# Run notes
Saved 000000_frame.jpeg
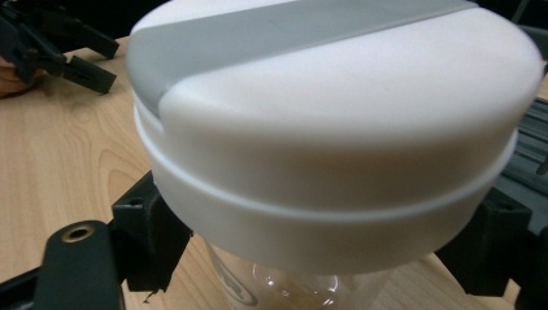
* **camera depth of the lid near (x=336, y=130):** 0.040 m
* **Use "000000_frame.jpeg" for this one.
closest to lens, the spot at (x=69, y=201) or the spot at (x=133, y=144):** the spot at (x=69, y=201)
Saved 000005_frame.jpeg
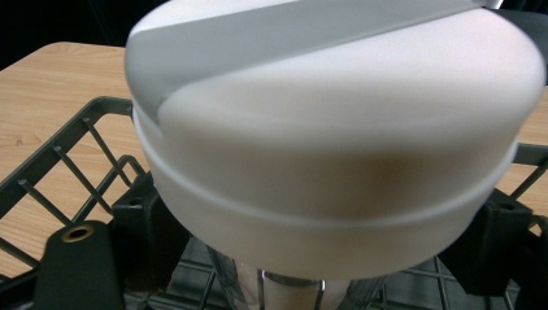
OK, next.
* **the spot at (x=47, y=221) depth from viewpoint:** 0.213 m
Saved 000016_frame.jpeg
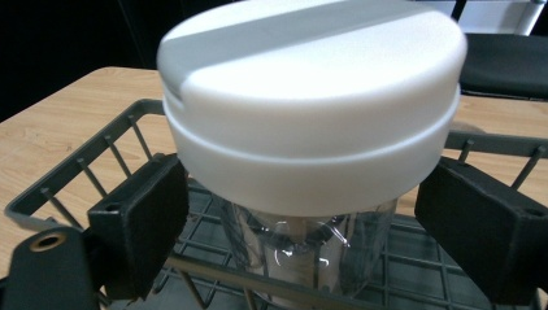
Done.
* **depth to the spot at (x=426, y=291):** 0.149 m
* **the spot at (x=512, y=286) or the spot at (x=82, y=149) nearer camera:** the spot at (x=512, y=286)
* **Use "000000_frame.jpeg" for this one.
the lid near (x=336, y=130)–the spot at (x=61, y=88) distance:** 0.369 m
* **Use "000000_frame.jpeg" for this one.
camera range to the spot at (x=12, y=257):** 0.161 m
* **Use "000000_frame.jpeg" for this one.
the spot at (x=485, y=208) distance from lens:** 0.068 m
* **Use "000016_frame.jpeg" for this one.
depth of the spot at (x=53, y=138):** 0.333 m
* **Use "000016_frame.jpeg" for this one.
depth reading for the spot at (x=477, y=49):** 0.858 m
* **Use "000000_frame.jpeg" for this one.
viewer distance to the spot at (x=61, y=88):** 0.308 m
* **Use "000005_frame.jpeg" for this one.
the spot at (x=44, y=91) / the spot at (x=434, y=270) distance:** 0.434 m
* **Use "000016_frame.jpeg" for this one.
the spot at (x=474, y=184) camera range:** 0.072 m
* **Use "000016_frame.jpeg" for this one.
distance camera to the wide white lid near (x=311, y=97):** 0.051 m
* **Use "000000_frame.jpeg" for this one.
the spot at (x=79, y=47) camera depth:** 0.349 m
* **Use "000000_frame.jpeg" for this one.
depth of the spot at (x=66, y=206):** 0.187 m
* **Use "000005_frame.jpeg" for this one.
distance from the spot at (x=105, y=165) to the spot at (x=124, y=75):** 0.158 m
